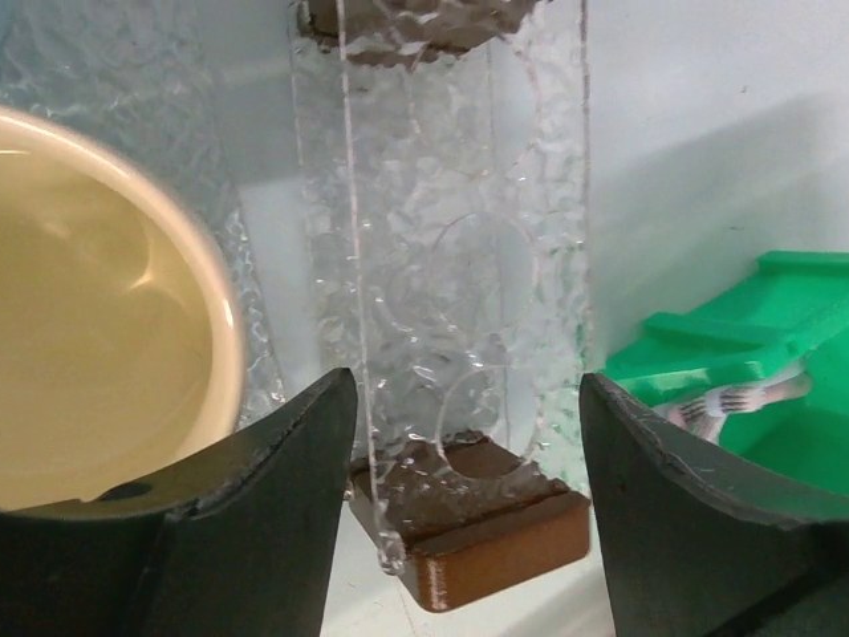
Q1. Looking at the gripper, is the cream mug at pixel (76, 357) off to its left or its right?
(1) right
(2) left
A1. 2

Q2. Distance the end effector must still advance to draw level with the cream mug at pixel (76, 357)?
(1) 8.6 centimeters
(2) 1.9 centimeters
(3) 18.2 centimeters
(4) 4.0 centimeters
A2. 2

